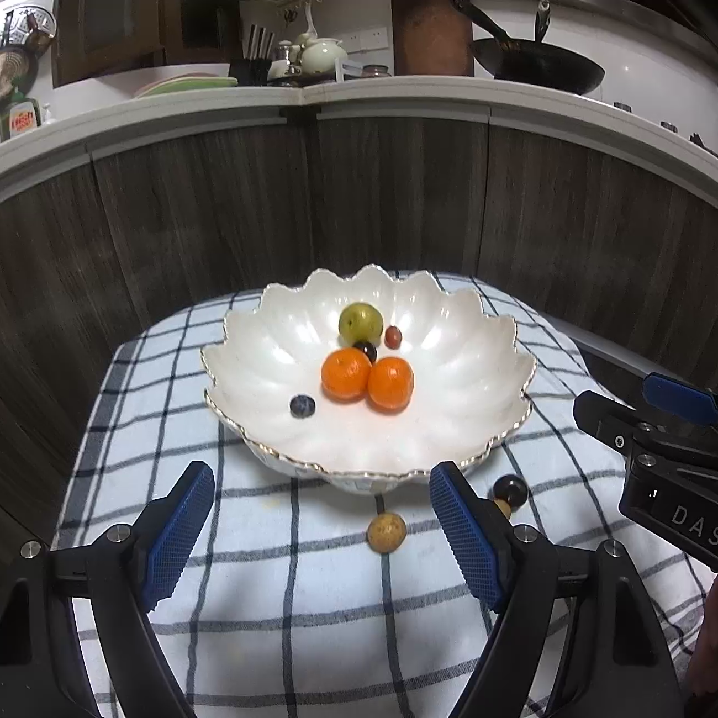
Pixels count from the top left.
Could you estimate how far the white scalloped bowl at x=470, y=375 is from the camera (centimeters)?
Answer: The camera is 31.0 cm from the white scalloped bowl at x=470, y=375.
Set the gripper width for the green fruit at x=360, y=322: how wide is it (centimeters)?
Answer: 4.6 cm, roughly.
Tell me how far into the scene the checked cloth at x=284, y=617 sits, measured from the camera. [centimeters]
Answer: Depth: 17.1 cm.
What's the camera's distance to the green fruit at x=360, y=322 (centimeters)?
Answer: Its depth is about 34.2 cm.
